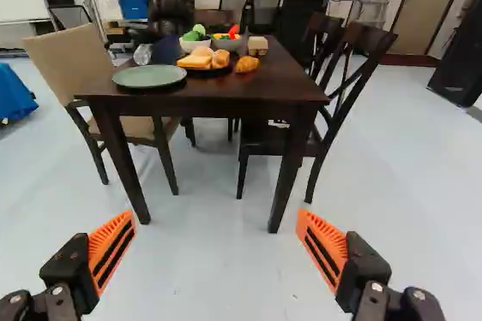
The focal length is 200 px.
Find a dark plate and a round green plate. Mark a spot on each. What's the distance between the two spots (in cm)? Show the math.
Dark plate: pixel (218, 73), depth ≈ 77.7 cm
Round green plate: pixel (149, 76), depth ≈ 72.4 cm
Offset in the image plane ≈ 24.6 cm
Depth offset = 77.7 − 72.4 = 5.3 cm
Distance = √(offset in the image plane² + depth offset²) = √(24.6² + 5.3²) = 25.2 cm
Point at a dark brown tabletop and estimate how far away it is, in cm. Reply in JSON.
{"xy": [280, 80], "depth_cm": 71.3}
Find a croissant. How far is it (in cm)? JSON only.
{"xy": [247, 64], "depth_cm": 76.9}
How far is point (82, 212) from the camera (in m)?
1.131
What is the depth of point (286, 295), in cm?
80.1
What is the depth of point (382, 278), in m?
0.106
